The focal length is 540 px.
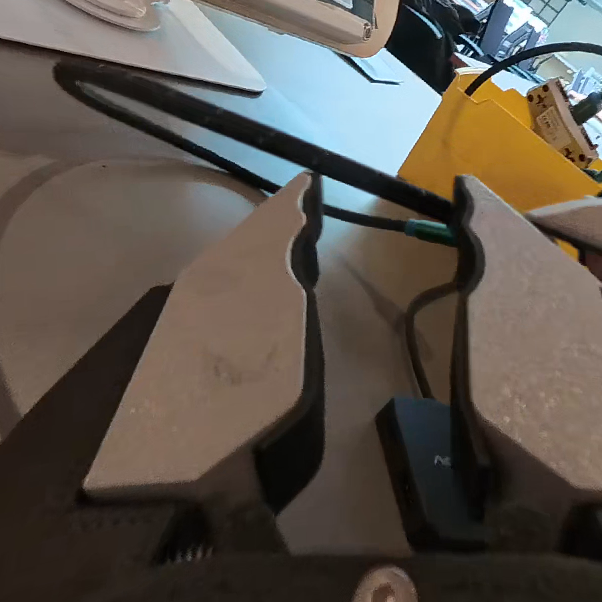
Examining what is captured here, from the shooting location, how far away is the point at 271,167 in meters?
0.341

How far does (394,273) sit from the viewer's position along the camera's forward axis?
33.1 centimetres

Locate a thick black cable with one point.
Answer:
(235, 135)

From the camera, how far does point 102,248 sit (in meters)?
0.223

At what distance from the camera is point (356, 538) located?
0.626ft

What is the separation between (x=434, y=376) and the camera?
10.86 inches

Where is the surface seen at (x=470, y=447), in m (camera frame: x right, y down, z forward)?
(0.024, 0.020, 0.074)

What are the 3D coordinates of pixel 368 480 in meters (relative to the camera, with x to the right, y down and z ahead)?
(0.028, 0.065, 0.210)

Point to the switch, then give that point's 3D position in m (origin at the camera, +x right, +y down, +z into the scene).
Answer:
(426,460), at (0.051, 0.060, 0.213)

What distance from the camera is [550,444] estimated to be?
0.067 meters

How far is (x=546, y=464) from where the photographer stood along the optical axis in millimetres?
65

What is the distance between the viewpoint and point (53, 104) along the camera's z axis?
269mm

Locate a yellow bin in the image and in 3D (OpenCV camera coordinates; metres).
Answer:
(484, 149), at (0.151, -0.124, 0.402)
